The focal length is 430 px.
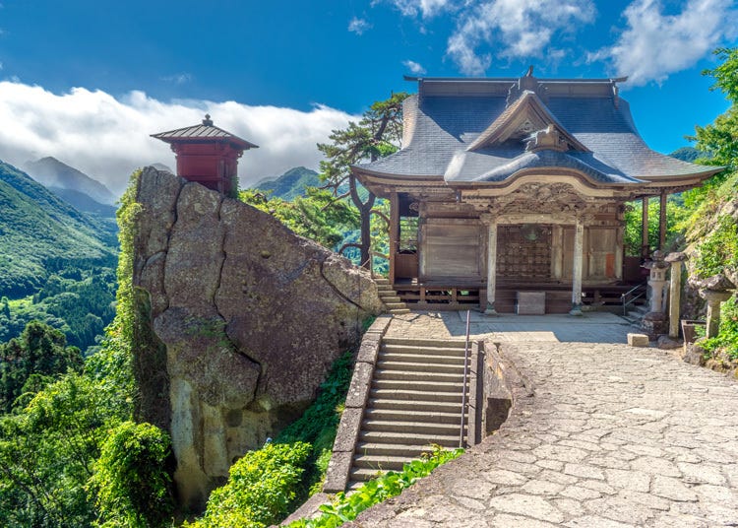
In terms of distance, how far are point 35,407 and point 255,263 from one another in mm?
9104

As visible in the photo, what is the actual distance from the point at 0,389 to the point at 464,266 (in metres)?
29.0

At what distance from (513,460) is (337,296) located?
8935 mm

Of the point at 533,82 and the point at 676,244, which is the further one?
the point at 533,82

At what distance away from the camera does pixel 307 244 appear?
1373cm

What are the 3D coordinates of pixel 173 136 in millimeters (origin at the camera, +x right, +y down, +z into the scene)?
(-6926, -4518, 15203)

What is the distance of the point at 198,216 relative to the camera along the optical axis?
1414 centimetres

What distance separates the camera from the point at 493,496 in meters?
3.71

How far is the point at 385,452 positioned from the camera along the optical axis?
8172mm

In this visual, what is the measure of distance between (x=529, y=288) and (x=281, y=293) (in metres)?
8.40

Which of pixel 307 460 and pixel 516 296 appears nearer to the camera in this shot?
pixel 307 460

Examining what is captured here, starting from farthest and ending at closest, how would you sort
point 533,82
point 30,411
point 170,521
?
point 533,82 > point 30,411 > point 170,521

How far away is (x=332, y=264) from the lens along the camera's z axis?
1327cm

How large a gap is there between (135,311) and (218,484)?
6.02 meters

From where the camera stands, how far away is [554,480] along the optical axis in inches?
157

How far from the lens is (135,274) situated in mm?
13992

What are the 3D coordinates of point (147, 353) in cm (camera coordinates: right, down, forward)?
(-714, 286, 1379)

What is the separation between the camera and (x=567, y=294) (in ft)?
47.5

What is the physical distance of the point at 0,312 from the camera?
7362 cm

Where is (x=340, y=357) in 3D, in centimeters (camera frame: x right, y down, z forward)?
(-80, 264, 1217)

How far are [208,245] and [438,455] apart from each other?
10411mm

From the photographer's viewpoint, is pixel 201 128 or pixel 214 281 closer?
pixel 214 281

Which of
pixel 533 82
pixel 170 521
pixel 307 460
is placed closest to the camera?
pixel 307 460
